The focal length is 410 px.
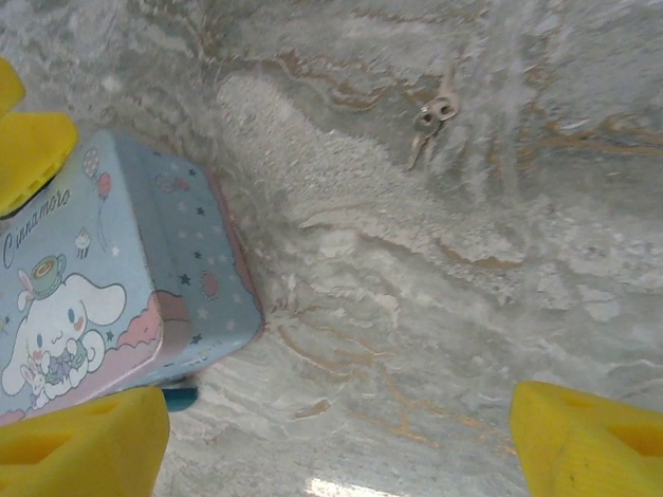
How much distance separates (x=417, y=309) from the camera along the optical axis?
20.1cm

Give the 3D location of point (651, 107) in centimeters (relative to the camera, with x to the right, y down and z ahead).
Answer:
(12.7, -5.6, 16.1)

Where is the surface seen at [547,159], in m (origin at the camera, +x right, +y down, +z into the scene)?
(0.094, -0.039, 0.179)

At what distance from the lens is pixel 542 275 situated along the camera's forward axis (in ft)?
0.571

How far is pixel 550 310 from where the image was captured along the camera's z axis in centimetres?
17.1

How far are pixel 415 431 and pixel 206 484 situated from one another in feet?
0.483

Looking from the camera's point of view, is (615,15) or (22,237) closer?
(615,15)

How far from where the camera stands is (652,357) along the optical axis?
0.151m

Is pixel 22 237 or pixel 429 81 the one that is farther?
pixel 22 237

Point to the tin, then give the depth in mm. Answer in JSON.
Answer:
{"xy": [111, 280], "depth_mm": 203}

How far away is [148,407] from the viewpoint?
0.285 ft

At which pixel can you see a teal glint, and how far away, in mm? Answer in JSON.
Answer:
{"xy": [183, 393], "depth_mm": 267}

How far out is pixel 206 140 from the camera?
0.290 m

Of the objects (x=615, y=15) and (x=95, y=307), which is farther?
(x=95, y=307)

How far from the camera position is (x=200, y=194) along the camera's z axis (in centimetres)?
25.4

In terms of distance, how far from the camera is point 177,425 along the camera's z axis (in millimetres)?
277

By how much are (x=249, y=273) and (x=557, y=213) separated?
17.2cm

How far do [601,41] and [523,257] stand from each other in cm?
9.7

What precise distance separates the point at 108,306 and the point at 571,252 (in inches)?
8.41
